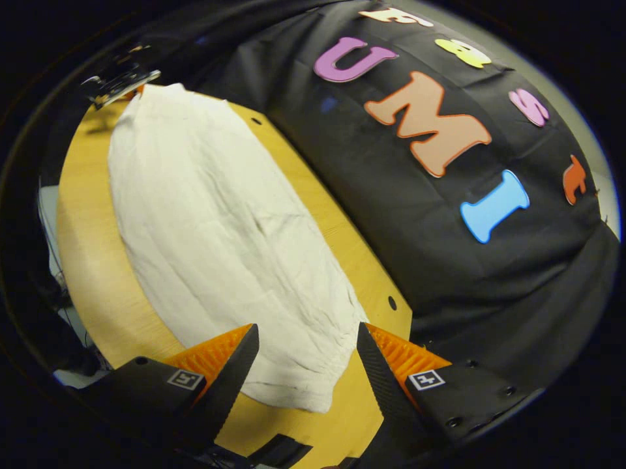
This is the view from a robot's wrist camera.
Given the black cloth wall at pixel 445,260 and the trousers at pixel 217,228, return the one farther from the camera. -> The black cloth wall lies farther out.
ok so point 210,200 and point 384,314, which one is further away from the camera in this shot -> Point 384,314, by depth.
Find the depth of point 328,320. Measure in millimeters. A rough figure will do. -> Roughly 336 mm.
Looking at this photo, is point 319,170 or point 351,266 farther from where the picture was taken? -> Looks like point 319,170.
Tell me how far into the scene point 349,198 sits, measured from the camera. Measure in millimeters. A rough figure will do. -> Its depth is about 708 mm.
